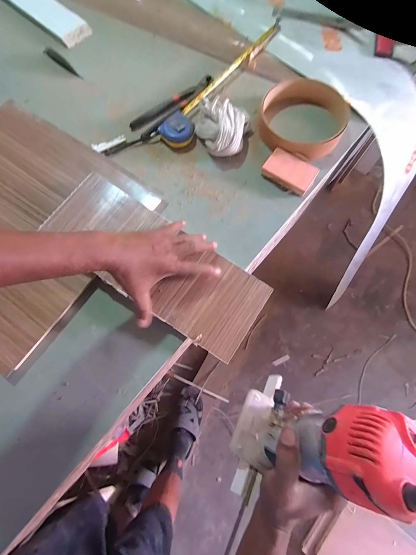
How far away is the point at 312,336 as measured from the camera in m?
1.22

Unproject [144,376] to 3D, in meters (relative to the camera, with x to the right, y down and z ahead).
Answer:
(-0.106, 0.165, 0.433)

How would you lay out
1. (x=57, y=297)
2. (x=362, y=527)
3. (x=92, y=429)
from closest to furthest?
(x=92, y=429), (x=57, y=297), (x=362, y=527)

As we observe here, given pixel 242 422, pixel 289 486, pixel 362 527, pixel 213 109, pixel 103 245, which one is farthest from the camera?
pixel 362 527

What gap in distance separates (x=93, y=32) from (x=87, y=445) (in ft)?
3.19

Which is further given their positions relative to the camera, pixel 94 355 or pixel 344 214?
pixel 344 214

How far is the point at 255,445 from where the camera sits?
35.3 centimetres

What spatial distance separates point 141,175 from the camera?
0.55 m

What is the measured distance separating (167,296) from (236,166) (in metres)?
0.32

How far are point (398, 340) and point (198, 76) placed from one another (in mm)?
1414

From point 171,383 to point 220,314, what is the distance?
865 mm

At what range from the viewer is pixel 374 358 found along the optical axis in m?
1.22

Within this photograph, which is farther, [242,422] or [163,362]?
[163,362]

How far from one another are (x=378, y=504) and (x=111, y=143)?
693 millimetres

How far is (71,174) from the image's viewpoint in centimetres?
54.6

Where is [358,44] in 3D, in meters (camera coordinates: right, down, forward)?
(0.380, -0.587, 0.654)

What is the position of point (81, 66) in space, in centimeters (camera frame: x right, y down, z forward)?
(-31.9, -53.1, 65.4)

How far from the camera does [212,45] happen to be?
2.215 ft

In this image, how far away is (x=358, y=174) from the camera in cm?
155.7

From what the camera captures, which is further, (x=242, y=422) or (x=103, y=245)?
(x=242, y=422)

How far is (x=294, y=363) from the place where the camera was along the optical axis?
1.21 metres

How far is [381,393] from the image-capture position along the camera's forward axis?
1137 mm

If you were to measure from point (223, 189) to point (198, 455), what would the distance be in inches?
44.03
